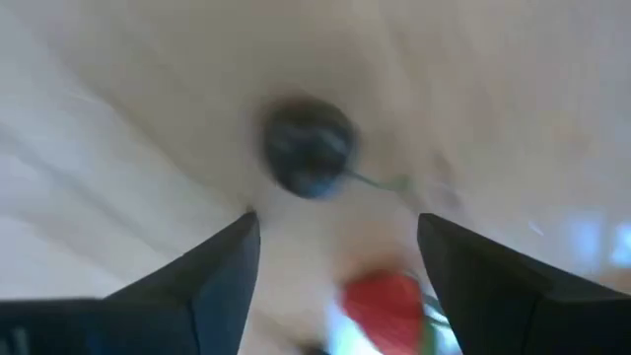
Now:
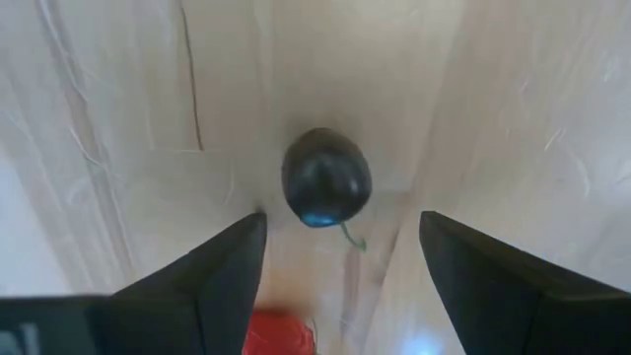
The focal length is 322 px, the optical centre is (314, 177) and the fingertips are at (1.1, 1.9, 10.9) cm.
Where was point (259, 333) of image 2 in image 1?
[361, 302]
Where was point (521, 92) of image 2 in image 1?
out of view
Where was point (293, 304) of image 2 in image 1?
[383, 262]
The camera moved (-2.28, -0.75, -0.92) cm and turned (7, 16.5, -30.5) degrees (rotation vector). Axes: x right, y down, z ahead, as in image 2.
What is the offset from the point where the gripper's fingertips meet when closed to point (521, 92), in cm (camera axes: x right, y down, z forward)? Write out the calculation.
Same point in image 1: out of view, so can't triangulate
Depth by eye ≈ 9.3 cm
Right of the camera = (x − centre x) × depth / focal length = (521 − 314) × 9.3 / 322 = 6.0 cm
Down from the camera = (y − centre y) × depth / focal length = (92 − 177) × 9.3 / 322 = -2.5 cm
From the fingertips = (right, down, depth) − fingertips = (6.0, -2.5, 9.3) − (1.1, 1.9, 10.9) = (4.9, -4.4, -1.6) cm
Between the fingers? no
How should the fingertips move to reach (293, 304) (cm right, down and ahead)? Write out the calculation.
Same point in image 1: (383, 262)
Lens distortion: small
Corrected for the turn = (383, 262) rotated by (-7, -16.5, 30.5) degrees = (229, 304)
Shift in x = 229 − 293 = -64 px
Pixels from centre = 229 − 314 = -85 px
Depth = (focal length × move right − pixels from centre × move ahead) / shift = (322 × (-2.28) − (-85) × (-0.92)) / (-64) = (-734.16 − 78.2) / (-64) = -812.36 / (-64) = 12.7 cm
Right of the camera = (x − centre x) × depth / focal length = (293 − 314) × 12.7 / 322 = -0.8 cm
Down from the camera = (y − centre y) × depth / focal length = (304 − 177) × 12.7 / 322 = 5.0 cm
From the fingertips = (right, down, depth) − fingertips = (-0.8, 5.0, 12.7) − (1.1, 1.9, 10.9) = (-1.9, 3.1, 1.8) cm
Between the fingers? no
